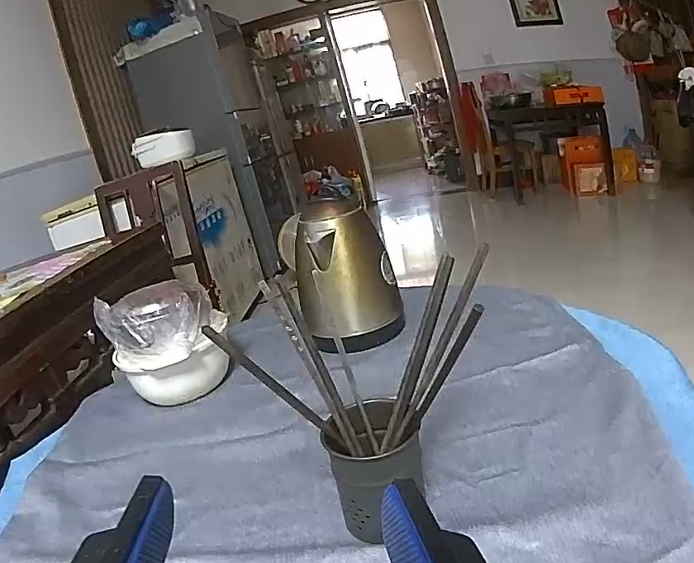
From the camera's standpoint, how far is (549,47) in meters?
4.121

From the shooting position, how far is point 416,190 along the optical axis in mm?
4974

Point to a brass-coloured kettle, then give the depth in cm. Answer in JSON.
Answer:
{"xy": [342, 286], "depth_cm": 72.1}

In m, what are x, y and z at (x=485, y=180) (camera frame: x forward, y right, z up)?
(4.514, 1.280, 0.945)

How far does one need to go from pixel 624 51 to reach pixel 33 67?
474.8 cm

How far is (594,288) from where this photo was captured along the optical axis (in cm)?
220.1

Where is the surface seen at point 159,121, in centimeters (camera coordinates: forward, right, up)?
(298.7, -115.6, 105.5)

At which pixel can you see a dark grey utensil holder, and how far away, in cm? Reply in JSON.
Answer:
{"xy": [371, 480], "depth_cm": 36.5}

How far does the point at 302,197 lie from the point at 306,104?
41.92 inches

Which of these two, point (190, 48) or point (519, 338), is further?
point (190, 48)

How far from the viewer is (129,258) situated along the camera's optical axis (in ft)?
3.311

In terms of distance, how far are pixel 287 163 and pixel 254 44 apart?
1.450 m

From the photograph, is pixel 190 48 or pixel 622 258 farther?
pixel 190 48

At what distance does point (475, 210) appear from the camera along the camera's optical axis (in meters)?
3.890

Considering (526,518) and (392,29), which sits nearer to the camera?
(526,518)

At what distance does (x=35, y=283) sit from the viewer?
0.801m

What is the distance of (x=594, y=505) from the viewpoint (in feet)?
1.224

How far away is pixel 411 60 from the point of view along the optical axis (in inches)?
181.87

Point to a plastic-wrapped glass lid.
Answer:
(170, 348)
